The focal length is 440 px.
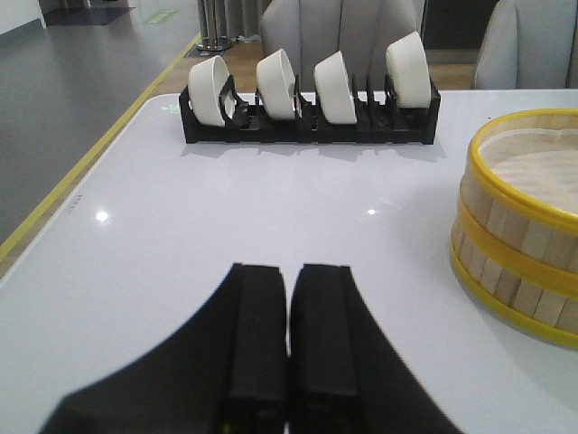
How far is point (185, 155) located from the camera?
27.29 inches

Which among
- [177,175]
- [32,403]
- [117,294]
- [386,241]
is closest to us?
[32,403]

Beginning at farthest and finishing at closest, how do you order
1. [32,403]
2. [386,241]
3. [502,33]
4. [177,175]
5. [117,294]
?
[502,33] → [177,175] → [386,241] → [117,294] → [32,403]

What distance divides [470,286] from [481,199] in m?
0.095

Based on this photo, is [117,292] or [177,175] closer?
[117,292]

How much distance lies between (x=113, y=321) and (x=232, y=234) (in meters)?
0.162

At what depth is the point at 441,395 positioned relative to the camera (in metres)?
0.356

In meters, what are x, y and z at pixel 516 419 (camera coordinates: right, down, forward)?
(0.171, 0.168, 0.337)

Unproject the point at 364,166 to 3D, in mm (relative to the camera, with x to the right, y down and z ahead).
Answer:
(110, -45, 654)

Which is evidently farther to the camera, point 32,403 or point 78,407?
point 32,403

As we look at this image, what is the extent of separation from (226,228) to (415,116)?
0.363 metres

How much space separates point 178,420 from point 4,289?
496mm

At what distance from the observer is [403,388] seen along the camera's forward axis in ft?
0.238

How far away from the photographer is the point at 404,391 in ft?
0.235

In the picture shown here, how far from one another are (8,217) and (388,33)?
170.0 cm

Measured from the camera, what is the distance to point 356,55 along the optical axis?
145.9cm

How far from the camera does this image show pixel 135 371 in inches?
2.78

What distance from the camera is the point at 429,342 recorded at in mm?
397

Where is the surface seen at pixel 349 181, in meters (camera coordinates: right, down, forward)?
(0.085, -0.022, 0.623)

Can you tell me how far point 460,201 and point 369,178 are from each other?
183 mm

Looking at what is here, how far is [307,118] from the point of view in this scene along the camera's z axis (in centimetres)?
73.4

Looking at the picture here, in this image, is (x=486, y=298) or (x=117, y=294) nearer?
(x=486, y=298)

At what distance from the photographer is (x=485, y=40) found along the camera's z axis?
0.973 metres
